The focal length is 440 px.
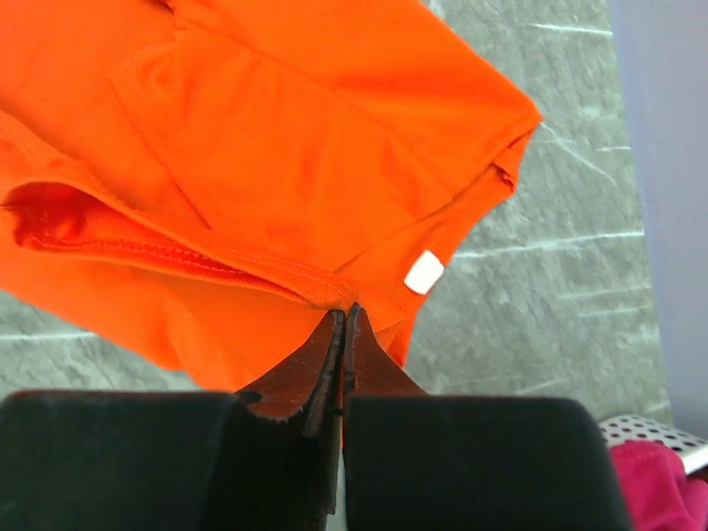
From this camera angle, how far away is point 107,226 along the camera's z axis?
0.696ft

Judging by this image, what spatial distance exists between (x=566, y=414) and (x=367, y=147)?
0.784ft

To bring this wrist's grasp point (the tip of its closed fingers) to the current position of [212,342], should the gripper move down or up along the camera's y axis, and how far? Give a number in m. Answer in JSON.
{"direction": "down", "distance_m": 0.023}

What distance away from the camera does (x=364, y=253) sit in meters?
0.271

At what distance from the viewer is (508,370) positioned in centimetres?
32.5

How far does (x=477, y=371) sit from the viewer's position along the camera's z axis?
1.043 ft

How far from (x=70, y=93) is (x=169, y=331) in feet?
0.427

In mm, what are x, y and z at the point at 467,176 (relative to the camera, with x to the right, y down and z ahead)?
(67, -55, 276)

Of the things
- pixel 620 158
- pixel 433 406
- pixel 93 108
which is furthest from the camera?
pixel 620 158

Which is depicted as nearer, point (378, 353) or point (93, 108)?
point (378, 353)

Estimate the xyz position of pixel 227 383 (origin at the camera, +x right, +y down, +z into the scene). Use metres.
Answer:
(-0.074, 0.066, 0.237)

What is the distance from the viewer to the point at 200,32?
0.223 meters

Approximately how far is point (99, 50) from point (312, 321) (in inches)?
6.84

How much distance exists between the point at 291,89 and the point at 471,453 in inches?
9.56

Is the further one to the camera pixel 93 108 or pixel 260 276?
pixel 93 108

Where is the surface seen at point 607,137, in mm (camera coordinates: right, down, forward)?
(179, -91, 314)

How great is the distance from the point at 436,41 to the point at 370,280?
0.486 ft

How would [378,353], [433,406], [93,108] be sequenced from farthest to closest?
[93,108]
[378,353]
[433,406]

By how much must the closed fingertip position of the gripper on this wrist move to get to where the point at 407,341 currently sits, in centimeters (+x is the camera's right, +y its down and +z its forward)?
(3.6, 3.4, 14.5)

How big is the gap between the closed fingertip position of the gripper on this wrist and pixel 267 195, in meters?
0.122

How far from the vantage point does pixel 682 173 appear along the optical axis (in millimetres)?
298

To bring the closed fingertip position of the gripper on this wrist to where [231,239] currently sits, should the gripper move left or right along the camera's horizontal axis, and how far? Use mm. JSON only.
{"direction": "left", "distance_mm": 66}

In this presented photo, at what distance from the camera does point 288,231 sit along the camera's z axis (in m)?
0.251

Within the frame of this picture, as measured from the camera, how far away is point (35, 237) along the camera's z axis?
0.663 feet

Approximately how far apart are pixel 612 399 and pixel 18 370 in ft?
1.379

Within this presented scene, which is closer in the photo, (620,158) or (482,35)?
(482,35)

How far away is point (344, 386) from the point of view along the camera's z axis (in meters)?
0.081
